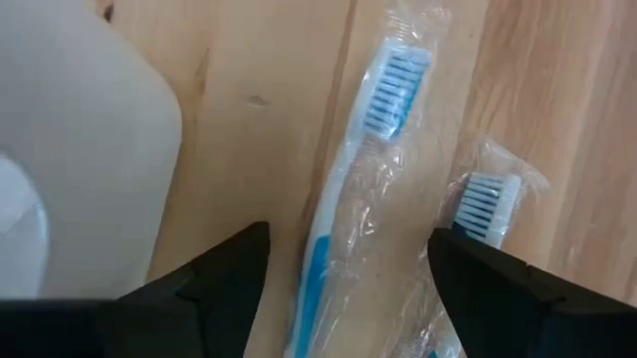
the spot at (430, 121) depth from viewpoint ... 4.3 inches
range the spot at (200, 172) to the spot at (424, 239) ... 3.1 inches
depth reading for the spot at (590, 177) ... 4.5 inches
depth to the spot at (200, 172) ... 4.1 inches
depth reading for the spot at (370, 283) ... 4.4 inches
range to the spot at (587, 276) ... 4.6 inches
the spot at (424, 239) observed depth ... 4.4 inches
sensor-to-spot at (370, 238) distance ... 4.4 inches
